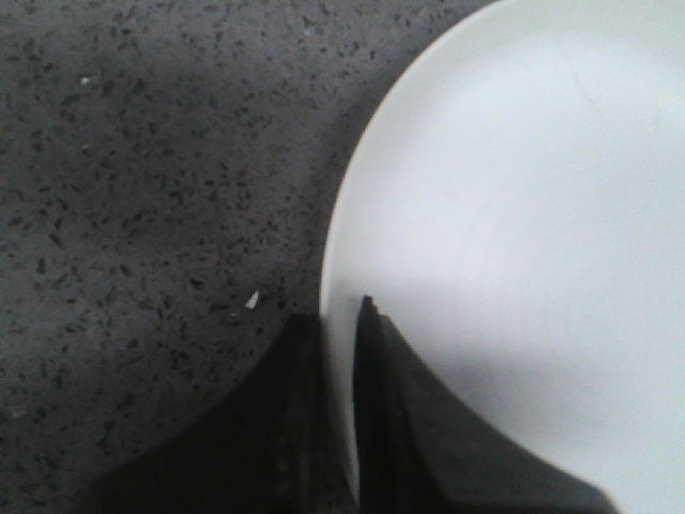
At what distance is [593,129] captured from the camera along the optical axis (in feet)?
0.558

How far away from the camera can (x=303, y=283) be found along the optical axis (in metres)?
0.136

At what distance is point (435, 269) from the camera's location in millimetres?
149

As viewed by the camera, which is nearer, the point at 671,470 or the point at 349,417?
the point at 349,417

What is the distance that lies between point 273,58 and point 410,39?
0.041 m

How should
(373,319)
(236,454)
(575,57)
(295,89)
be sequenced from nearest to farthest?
(236,454) < (373,319) < (295,89) < (575,57)

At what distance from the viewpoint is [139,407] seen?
0.402 feet

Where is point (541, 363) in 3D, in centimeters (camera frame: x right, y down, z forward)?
(5.8, 3.8, 15.5)

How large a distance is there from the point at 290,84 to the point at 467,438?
103 mm

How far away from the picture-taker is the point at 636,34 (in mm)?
168

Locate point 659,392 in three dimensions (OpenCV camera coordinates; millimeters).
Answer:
(99, 50, 165)

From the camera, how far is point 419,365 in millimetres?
96

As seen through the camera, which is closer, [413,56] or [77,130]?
[77,130]

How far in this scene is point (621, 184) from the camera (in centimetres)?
17.2

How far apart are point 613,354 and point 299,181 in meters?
0.110

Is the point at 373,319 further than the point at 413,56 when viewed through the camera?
No

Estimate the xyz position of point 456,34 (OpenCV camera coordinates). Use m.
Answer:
(0.032, -0.056, 0.149)

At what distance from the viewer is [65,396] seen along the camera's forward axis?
119mm

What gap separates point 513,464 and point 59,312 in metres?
0.103

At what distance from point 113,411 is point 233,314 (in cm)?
3.4

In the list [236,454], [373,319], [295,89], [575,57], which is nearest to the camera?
[236,454]

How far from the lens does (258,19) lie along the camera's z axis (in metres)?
0.143
